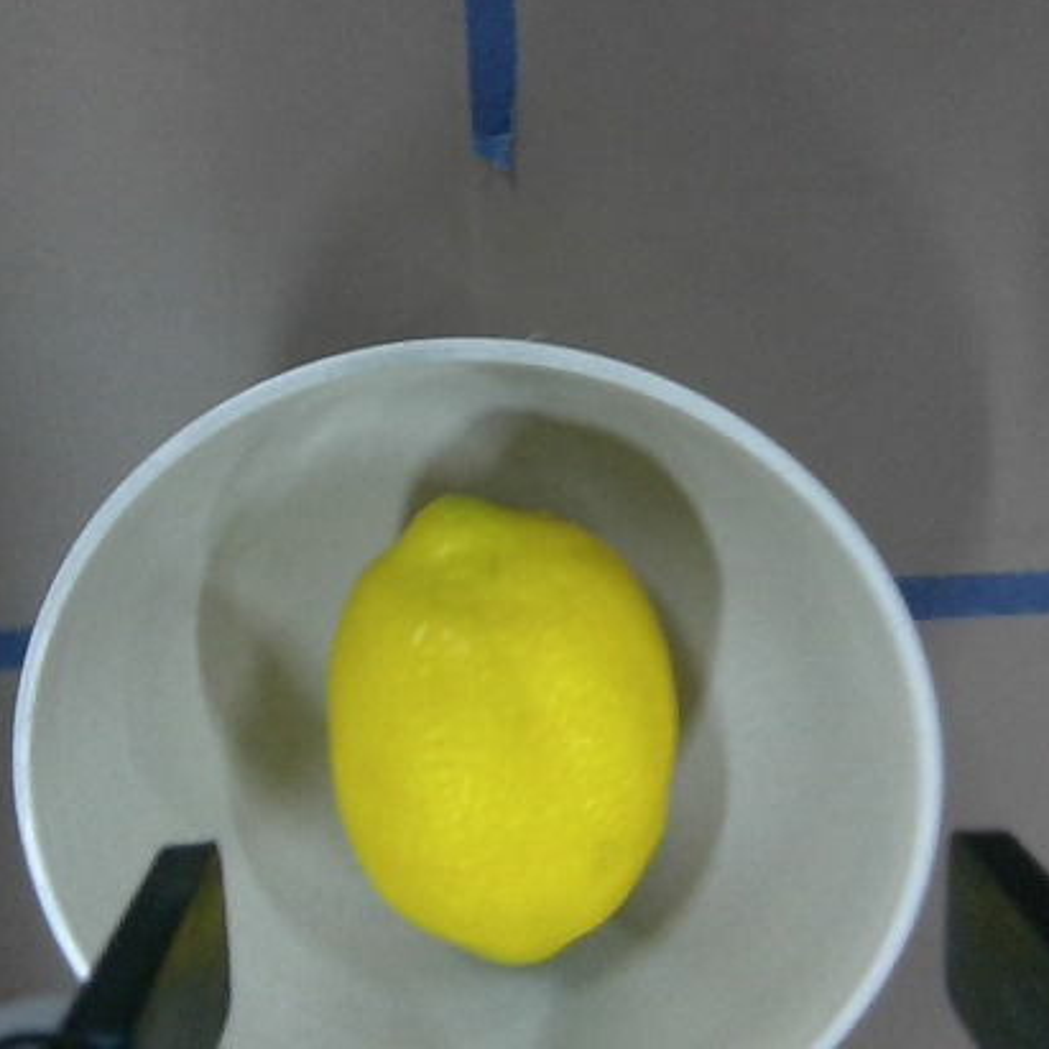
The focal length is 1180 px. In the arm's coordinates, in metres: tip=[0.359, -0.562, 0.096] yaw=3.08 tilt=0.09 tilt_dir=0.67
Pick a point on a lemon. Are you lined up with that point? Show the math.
Lemon: pixel (498, 690)
Spot straight below the gripper: (577, 732)
Offset right in the picture ≈ -0.014 m
Offset up in the picture ≈ 0.007 m
Picture right, in the arm's axes = (cos(yaw), sin(yaw)) = (cos(3.08), sin(3.08)) = (-0.998, 0.062)
Picture up, in the arm's axes = (-sin(yaw), cos(yaw)) = (-0.062, -0.998)
Move = offset right * picture right + offset up * picture up = -0.014 * (-0.998, 0.062) + 0.007 * (-0.062, -0.998) = (0.014, -0.008) m
Goal = tip + move = (0.359, -0.562) + (0.014, -0.008) = (0.373, -0.570) m
Length of the move = sqrt(0.014^2 + (-0.008)^2) = 0.016 m
Lined up (within 0.02 m)? 0.016 < 0.02, so yes
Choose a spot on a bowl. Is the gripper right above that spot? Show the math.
Bowl: pixel (169, 715)
Spot straight below the gripper: (577, 732)
Offset right in the picture ≈ -0.080 m
Offset up in the picture ≈ -0.006 m
Picture right, in the arm's axes = (cos(yaw), sin(yaw)) = (cos(3.08), sin(3.08)) = (-0.998, 0.062)
Picture up, in the arm's axes = (-sin(yaw), cos(yaw)) = (-0.062, -0.998)
Move = offset right * picture right + offset up * picture up = -0.080 * (-0.998, 0.062) + (-0.006) * (-0.062, -0.998) = (0.080, 0.001) m
Goal = tip + move = (0.359, -0.562) + (0.080, 0.001) = (0.439, -0.561) m
Length of the move = sqrt(0.080^2 + 0.001^2) = 0.080 m
Lined up (within 0.02 m)? 0.080 >= 0.02, so no
